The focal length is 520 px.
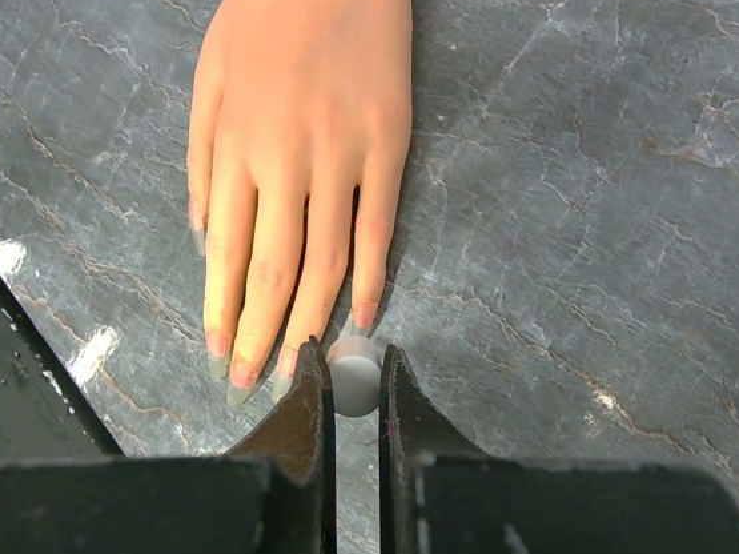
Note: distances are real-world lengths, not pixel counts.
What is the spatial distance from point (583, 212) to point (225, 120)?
0.125 meters

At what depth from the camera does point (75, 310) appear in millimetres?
244

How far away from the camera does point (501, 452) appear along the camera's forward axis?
0.579 feet

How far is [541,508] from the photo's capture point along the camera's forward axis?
0.033 meters

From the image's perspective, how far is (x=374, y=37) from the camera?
6.67 inches

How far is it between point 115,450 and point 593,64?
9.77 inches

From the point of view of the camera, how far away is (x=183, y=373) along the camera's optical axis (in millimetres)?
221

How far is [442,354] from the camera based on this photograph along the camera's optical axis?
0.185 metres

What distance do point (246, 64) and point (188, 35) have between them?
0.246 ft

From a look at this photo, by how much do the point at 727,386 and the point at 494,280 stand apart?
7.7cm

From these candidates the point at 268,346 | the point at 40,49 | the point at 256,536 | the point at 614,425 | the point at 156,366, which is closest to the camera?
the point at 256,536

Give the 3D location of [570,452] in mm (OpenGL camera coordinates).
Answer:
(66, -58, -169)

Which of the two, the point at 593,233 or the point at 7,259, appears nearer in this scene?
the point at 593,233

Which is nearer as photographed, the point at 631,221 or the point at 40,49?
the point at 631,221

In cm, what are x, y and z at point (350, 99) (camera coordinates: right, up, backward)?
(-0.6, 5.8, -17.0)

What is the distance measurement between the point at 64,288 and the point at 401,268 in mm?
166

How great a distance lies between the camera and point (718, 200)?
0.521ft

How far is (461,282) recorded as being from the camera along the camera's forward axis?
0.184 m

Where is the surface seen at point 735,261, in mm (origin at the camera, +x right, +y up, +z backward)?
(111, 5, -156)

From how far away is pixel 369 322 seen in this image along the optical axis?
0.190m

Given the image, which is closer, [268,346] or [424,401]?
[424,401]

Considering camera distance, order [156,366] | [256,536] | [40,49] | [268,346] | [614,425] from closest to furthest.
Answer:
[256,536] → [614,425] → [268,346] → [156,366] → [40,49]

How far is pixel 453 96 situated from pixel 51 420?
0.232 metres
